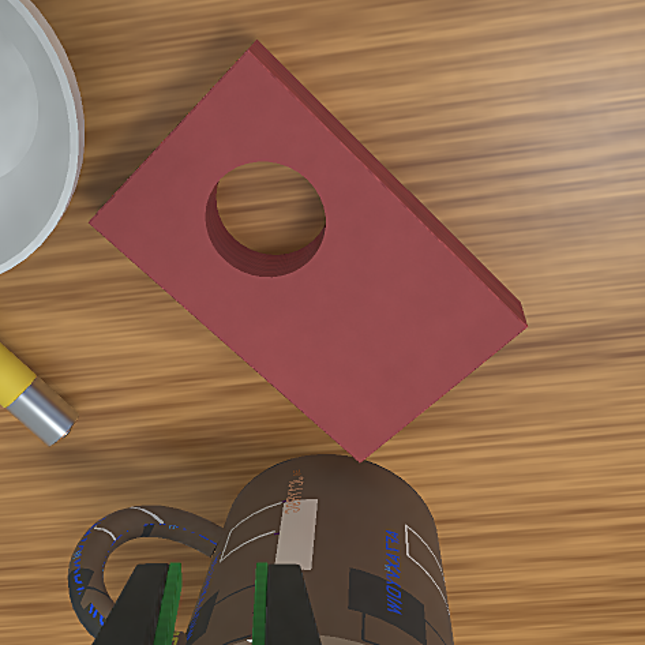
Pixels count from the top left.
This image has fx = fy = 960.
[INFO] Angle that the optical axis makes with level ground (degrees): 65
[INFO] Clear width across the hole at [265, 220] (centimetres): 3.4
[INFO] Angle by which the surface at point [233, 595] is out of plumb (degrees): 3
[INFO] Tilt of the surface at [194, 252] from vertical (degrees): 90
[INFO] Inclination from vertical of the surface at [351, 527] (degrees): 3
